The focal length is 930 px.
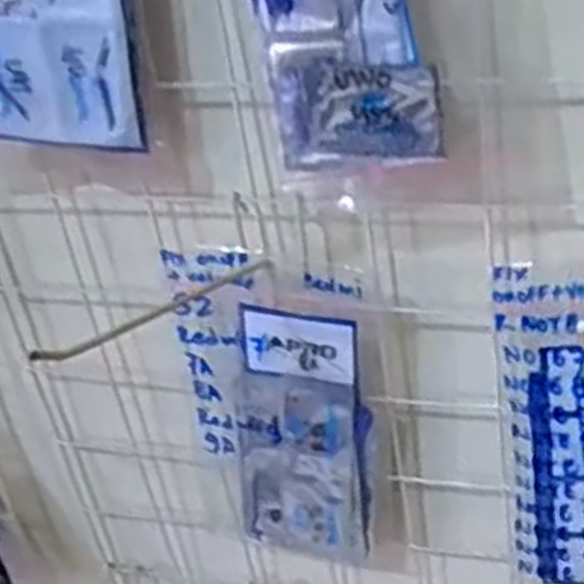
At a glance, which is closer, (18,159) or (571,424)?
(571,424)

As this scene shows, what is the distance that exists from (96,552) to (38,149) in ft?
1.003

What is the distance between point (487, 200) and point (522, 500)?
0.541 feet

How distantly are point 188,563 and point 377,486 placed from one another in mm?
185

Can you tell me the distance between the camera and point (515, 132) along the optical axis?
0.422m

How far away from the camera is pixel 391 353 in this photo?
1.633ft

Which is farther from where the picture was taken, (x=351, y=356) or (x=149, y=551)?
(x=149, y=551)

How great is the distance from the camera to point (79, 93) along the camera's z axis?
45.7cm

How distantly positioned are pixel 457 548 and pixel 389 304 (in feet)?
0.597

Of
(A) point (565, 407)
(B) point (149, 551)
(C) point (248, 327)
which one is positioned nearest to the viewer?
(A) point (565, 407)

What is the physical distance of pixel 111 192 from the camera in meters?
0.526

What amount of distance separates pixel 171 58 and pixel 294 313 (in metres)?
0.140

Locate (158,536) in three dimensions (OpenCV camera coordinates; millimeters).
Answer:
(-89, 165, 640)

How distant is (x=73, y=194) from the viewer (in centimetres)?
52.1

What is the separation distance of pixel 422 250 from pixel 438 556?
21.3 centimetres

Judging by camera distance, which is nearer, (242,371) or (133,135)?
(133,135)

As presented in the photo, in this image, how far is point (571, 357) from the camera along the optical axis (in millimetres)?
435

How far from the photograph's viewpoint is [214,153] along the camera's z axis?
0.482m

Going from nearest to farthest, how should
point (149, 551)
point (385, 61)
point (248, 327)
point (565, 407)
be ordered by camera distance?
point (385, 61) < point (565, 407) < point (248, 327) < point (149, 551)

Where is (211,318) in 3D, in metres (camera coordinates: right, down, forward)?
(-0.042, 0.014, 0.507)

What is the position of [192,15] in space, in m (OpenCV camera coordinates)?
(-0.046, -0.130, 0.451)

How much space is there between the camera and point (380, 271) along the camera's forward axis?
0.471 metres

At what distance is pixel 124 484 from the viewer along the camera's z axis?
0.626 meters
